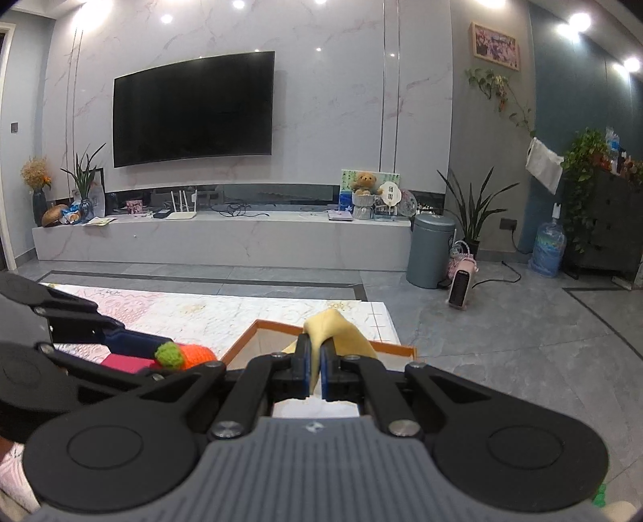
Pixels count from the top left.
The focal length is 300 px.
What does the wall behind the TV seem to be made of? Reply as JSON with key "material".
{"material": "marble or marble-look panels"}
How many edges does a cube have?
A cube has 12 edges.
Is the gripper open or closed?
Mostly closed, on yellow cloth.
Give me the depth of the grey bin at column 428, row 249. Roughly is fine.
About 1.6 m.
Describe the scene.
A gripper holds a piece of yellow cloth over an open box on a low, light-coloured surface. Behind it is a living room with grey floor tiles, a wall-mounted TV and a long white ledge holding various items. Several plants stand around the room.
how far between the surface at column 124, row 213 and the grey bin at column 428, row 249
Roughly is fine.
About 2.1 m.
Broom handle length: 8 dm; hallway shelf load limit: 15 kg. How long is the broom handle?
The broom handle is 8 dm long.
